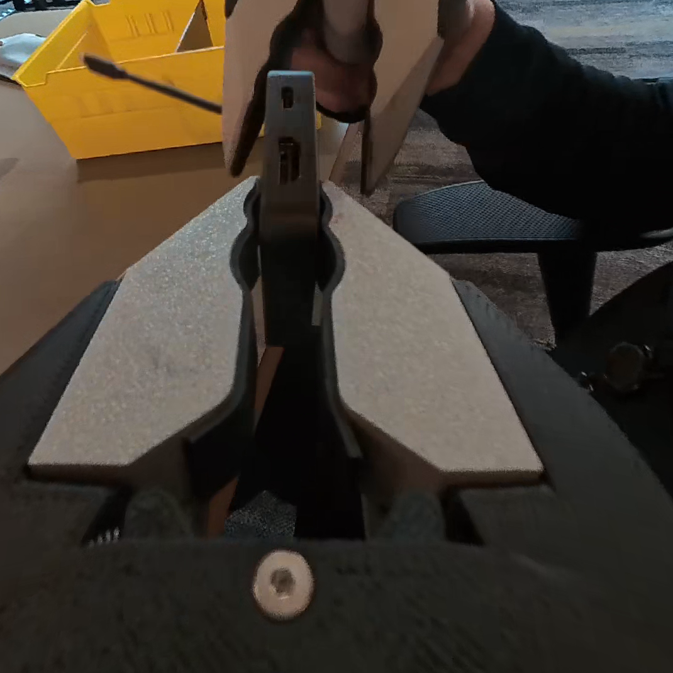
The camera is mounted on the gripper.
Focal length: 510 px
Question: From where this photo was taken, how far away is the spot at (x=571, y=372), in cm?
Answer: Approximately 33.4cm

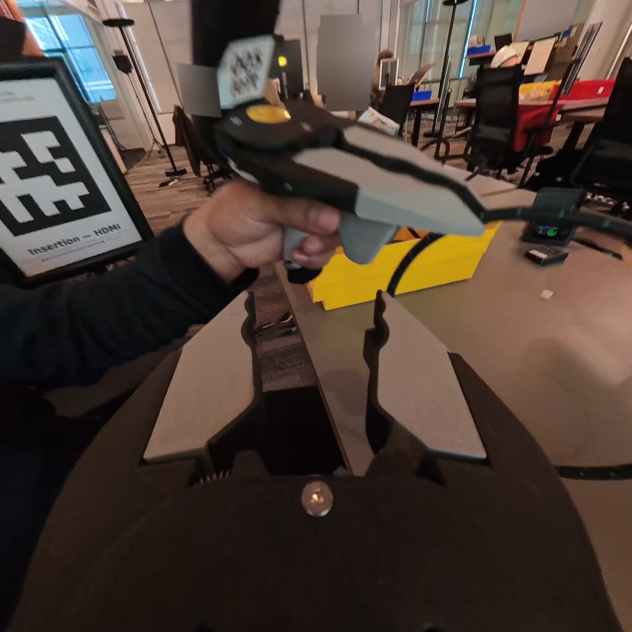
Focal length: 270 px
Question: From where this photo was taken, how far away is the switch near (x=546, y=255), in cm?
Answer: Approximately 47.5cm

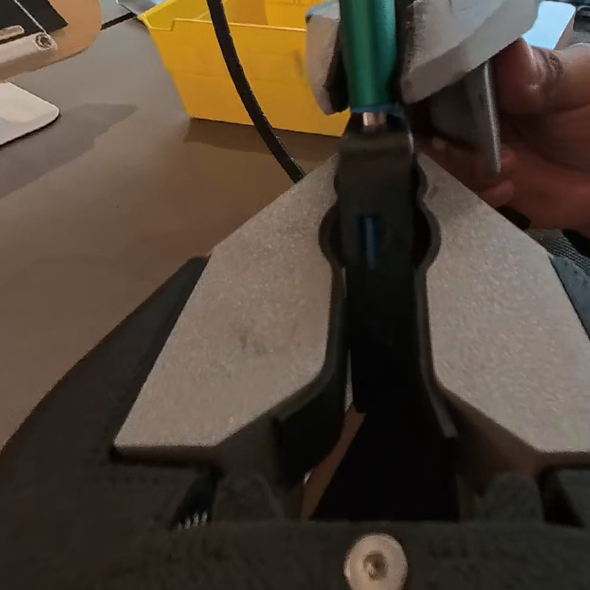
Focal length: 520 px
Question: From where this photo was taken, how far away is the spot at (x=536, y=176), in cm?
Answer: Approximately 20.2cm

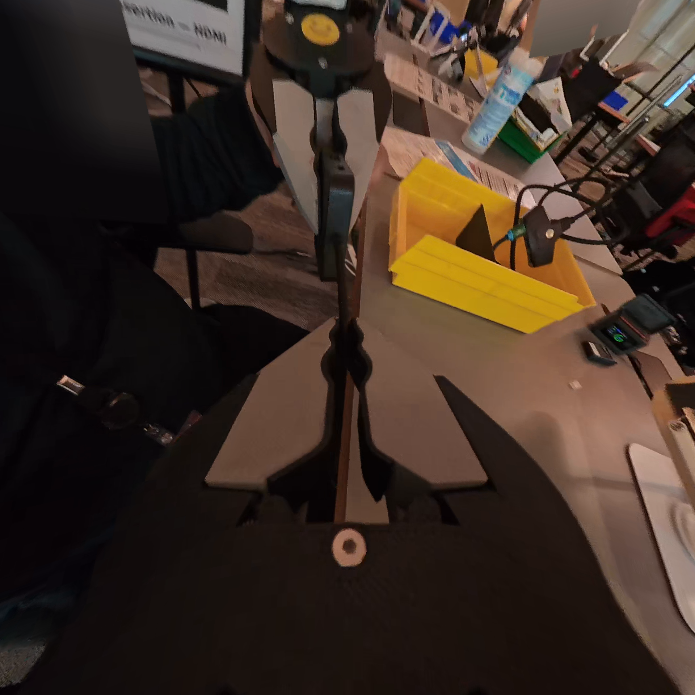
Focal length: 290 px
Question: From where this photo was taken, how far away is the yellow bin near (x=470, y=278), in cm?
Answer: Approximately 40.9cm

